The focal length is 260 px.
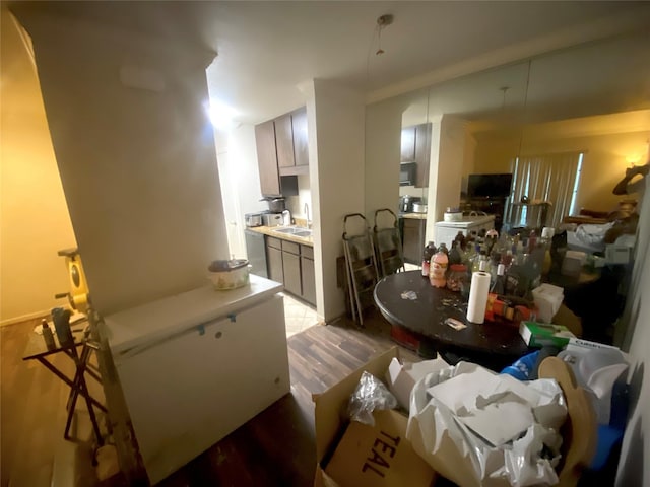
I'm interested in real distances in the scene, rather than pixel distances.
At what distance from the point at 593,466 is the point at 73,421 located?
2.65m

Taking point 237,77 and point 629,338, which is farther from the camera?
point 237,77

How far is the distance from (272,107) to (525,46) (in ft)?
7.18

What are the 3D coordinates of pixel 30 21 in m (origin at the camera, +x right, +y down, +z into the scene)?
(-1.33, -1.00, 1.15)

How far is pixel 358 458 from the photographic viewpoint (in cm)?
82

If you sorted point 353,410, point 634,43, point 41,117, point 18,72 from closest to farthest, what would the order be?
point 353,410
point 634,43
point 18,72
point 41,117

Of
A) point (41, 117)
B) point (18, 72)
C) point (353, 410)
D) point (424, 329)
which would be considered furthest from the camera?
point (41, 117)

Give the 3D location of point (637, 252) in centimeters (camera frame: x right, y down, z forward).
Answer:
(170, 5, 139)

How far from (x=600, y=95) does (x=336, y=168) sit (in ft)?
5.88

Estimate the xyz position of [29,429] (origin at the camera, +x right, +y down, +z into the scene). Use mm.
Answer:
(-1906, 1204, 1648)

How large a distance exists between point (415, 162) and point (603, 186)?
1.36 metres

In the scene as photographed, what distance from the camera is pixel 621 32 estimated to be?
137 centimetres

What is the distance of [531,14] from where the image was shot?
1347 mm

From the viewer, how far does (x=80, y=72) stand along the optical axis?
1.28 metres

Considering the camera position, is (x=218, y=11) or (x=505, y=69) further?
(x=505, y=69)

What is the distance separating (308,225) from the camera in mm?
3605

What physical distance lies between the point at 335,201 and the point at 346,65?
1.09m

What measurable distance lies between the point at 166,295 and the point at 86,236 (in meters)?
0.53

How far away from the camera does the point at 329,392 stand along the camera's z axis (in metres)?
0.87

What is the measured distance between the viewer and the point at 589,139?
5.16 ft

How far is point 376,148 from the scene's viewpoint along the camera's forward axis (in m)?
2.67

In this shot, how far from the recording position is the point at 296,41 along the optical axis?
151 centimetres

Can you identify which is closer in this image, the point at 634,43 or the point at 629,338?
the point at 629,338
